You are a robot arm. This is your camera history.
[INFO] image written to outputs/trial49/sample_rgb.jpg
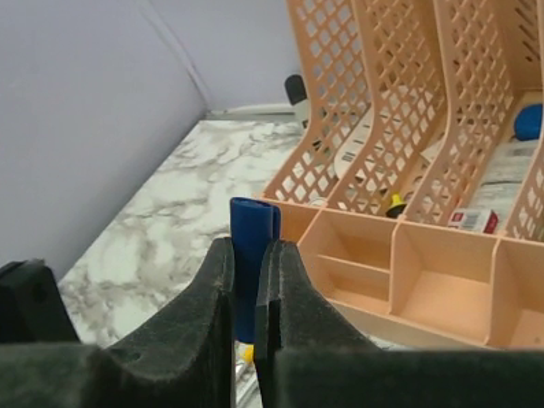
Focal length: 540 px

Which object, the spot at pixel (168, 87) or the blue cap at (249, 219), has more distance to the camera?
The spot at pixel (168, 87).
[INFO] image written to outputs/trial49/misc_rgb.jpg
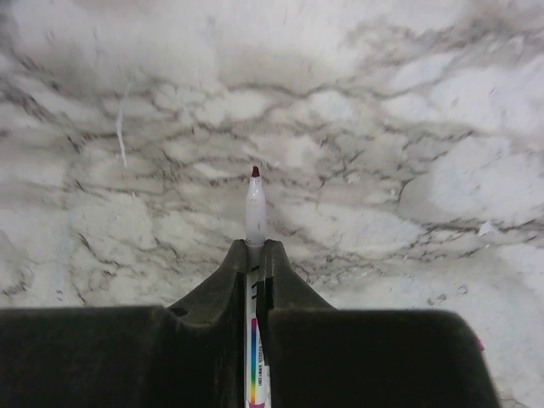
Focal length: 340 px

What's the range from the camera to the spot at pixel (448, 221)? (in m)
0.175 metres.
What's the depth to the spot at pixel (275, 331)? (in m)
0.033 metres.
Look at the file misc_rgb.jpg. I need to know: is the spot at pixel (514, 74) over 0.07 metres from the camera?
Yep.
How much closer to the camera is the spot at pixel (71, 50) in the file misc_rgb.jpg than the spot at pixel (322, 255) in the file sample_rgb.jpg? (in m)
0.328 metres.
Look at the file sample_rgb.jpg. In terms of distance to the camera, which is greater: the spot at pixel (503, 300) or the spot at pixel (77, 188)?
The spot at pixel (77, 188).
